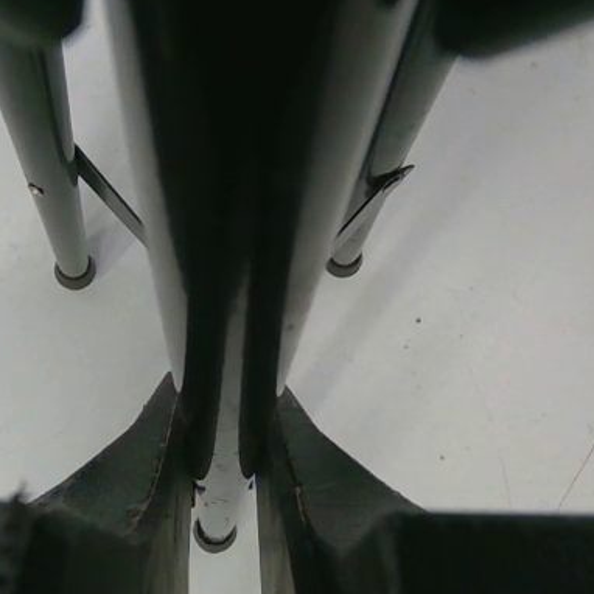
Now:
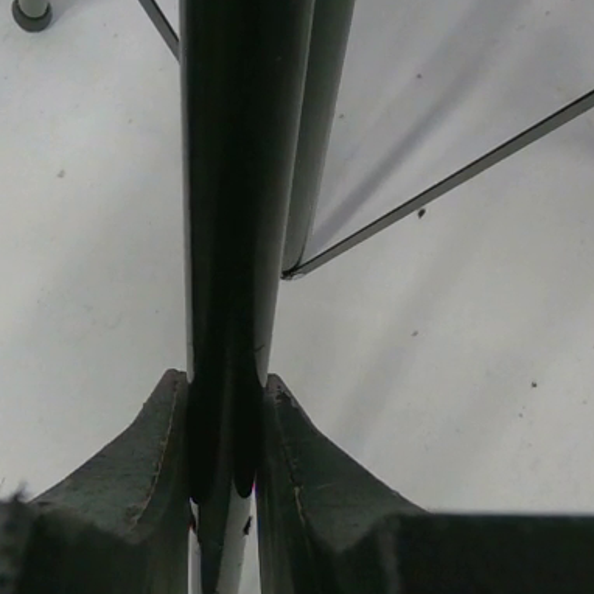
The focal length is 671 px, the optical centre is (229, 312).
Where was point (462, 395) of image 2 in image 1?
[355, 329]
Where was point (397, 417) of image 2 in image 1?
[297, 348]
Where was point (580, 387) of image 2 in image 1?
[457, 323]
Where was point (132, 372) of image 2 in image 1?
[56, 306]
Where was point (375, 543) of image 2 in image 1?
on the gripper
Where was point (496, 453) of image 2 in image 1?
[383, 380]
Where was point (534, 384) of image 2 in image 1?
[417, 320]
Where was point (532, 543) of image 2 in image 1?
on the gripper
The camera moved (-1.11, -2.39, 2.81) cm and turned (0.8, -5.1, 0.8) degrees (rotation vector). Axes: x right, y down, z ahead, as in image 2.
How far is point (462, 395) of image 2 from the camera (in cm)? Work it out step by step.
Match in image 1: (355, 329)
Lens distortion: small
Without the rotation = (355, 329) rotated by (-0.8, 5.1, -0.8) degrees = (418, 337)
Shift in y = 337 - 395 = -58 px
Pixels from centre = 337 - 312 = 25 px
Depth = (focal length * move down - pixels from centre * move ahead) / shift = (671 * (-2.39) - 25 * 2.81) / (-58) = (-1603.69 - 70.25) / (-58) = -1673.94 / (-58) = 28.9 cm
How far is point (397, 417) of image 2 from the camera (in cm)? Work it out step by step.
Match in image 1: (297, 348)
Lens distortion: small
Without the rotation = (297, 348) rotated by (-0.8, 5.1, -0.8) degrees = (359, 357)
Shift in y = 357 - 417 = -60 px
Pixels from centre = 357 - 312 = 45 px
Depth = (focal length * move down - pixels from centre * move ahead) / shift = (671 * (-2.39) - 45 * 2.81) / (-60) = (-1603.69 - 126.45) / (-60) = -1730.14 / (-60) = 28.8 cm
